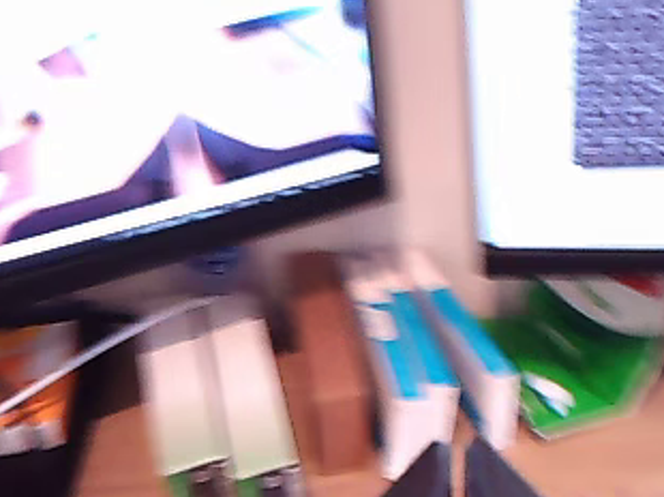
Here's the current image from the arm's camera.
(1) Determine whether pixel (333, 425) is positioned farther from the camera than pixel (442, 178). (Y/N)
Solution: N.
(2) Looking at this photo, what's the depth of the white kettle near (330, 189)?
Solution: I can't spot any white kettle.
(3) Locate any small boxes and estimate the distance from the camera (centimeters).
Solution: (236, 425), 50.5 centimeters
